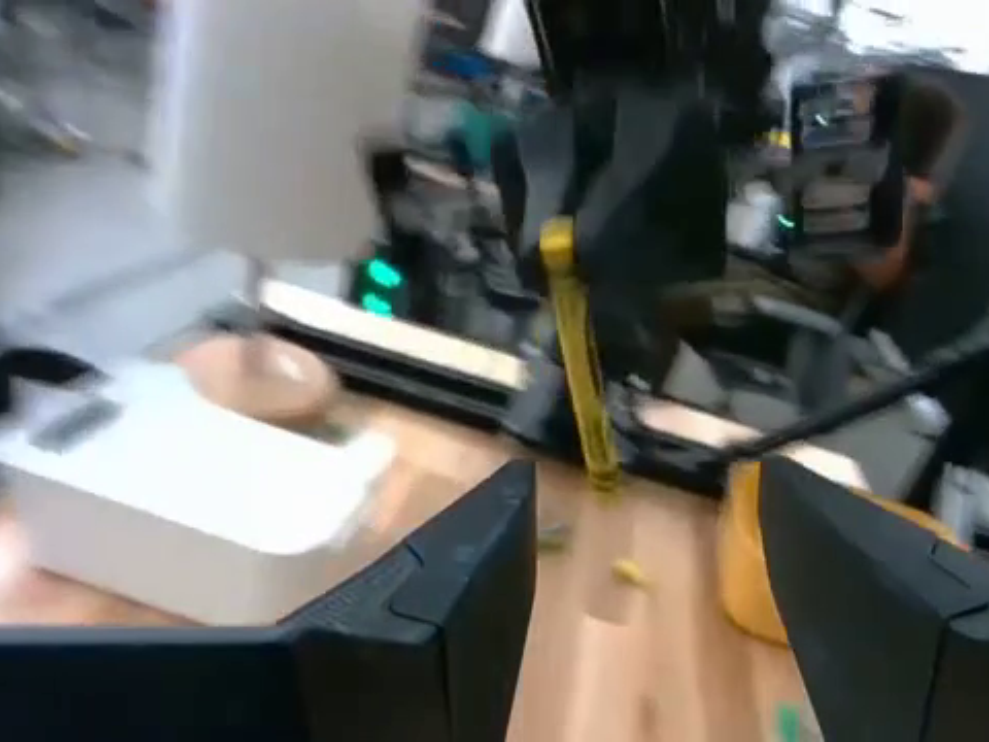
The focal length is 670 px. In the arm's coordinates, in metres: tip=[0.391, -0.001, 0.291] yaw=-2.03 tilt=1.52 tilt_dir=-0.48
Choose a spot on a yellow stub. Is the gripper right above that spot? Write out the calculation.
Yellow stub: at (555, 235)
Where the gripper would land: below the image
Gap right in the image: about -0.027 m
Gap up in the image: about 0.075 m
Image right, in the arm's axes = (cos(yaw), sin(yaw)) = (cos(-2.03), sin(-2.03)) = (-0.443, -0.896)
Image up, in the arm's axes = (-sin(yaw), cos(yaw)) = (0.896, -0.443)
Move = gap right * image right + gap up * image up = -0.027 * (-0.443, -0.896) + 0.075 * (0.896, -0.443) = (0.079, -0.009) m
New position = tip + move = (0.391, -0.001) + (0.079, -0.009) = (0.470, -0.010) m
Length of the move = sqrt(0.079^2 + (-0.009)^2) = 0.080 m
Lined up (within 0.02 m)? 0.080 >= 0.02, so no
